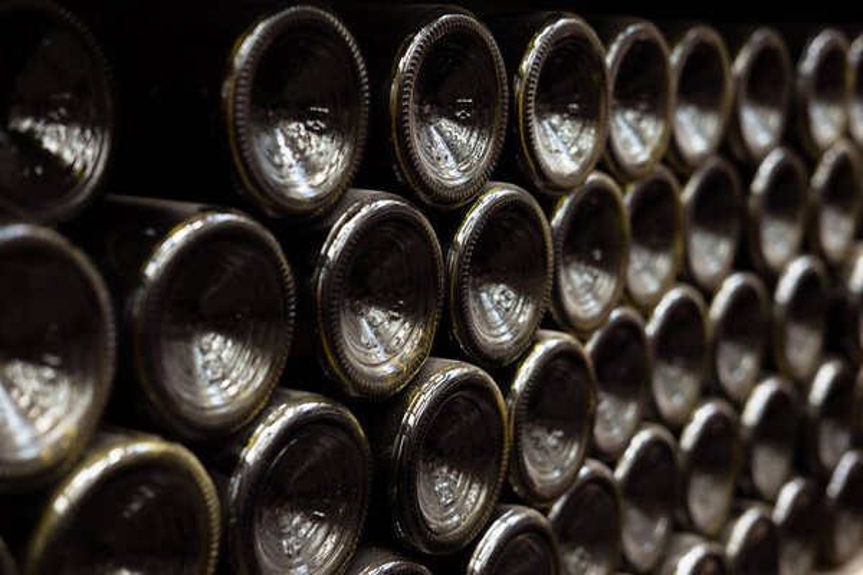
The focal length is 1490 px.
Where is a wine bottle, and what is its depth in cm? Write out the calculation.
Position in the image: (192, 311)
Edge pixels: (148, 199), (235, 429)
Size in the image = sqrt((235 - 148)^2 + (429 - 199)^2) = 246 px
True size ≈ 8.4 cm
Depth = focal length * true size / size in the image = 1490 * 8.4 / 246 = 50.9 cm
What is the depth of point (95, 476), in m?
0.472
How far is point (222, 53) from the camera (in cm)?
51.7
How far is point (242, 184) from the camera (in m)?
0.521
